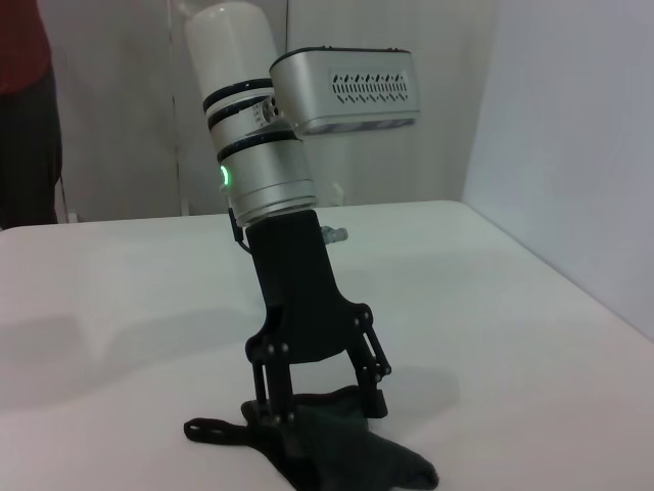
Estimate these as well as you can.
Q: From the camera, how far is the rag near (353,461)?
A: 371 millimeters.
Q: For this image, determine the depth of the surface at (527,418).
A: 464 millimeters.
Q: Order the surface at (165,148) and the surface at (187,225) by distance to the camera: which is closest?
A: The surface at (187,225).
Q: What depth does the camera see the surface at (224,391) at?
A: 460 millimeters.
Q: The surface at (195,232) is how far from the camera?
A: 687 millimeters.
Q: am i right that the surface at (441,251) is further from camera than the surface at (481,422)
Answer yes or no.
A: Yes.
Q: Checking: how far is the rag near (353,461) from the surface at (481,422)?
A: 128 millimeters.
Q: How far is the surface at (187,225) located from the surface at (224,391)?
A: 286 millimeters.
